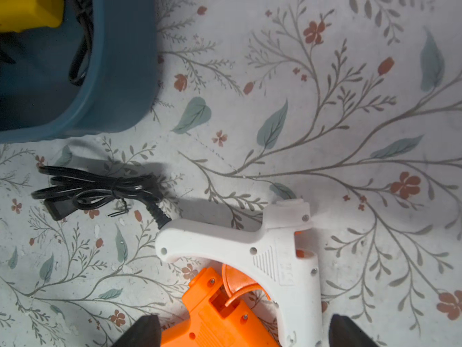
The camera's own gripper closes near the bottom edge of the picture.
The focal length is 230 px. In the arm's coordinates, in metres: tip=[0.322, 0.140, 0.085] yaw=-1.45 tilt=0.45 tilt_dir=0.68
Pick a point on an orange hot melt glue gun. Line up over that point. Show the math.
Orange hot melt glue gun: at (222, 332)
Going straight down, the gripper lands at: (265, 277)
Gap right in the image ≈ -0.030 m
Gap up in the image ≈ -0.043 m
Image right, in the arm's axes = (cos(yaw), sin(yaw)) = (cos(-1.45), sin(-1.45)) = (0.121, -0.993)
Image up, in the arm's axes = (-sin(yaw), cos(yaw)) = (0.993, 0.121)
Move = gap right × image right + gap up × image up = -0.030 × (0.121, -0.993) + (-0.043) × (0.993, 0.121) = (-0.046, 0.025) m
New position = tip + move = (0.322, 0.140) + (-0.046, 0.025) = (0.276, 0.165) m
Length of the move = √((-0.046)² + 0.025²) = 0.052 m
Lined up before the move (within 0.02 m)? 0.052 ≥ 0.02, so no
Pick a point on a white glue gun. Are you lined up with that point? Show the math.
White glue gun: at (281, 267)
Going straight down, the gripper lands at: (265, 277)
Gap right in the image ≈ 0.010 m
Gap up in the image ≈ 0.006 m
Image right, in the arm's axes = (cos(yaw), sin(yaw)) = (cos(-1.45), sin(-1.45)) = (0.121, -0.993)
Image up, in the arm's axes = (-sin(yaw), cos(yaw)) = (0.993, 0.121)
Move = gap right × image right + gap up × image up = 0.010 × (0.121, -0.993) + 0.006 × (0.993, 0.121) = (0.007, -0.009) m
New position = tip + move = (0.322, 0.140) + (0.007, -0.009) = (0.329, 0.131) m
Length of the move = √(0.007² + (-0.009)²) = 0.011 m
Lined up (within 0.02 m)? 0.011 < 0.02, so yes
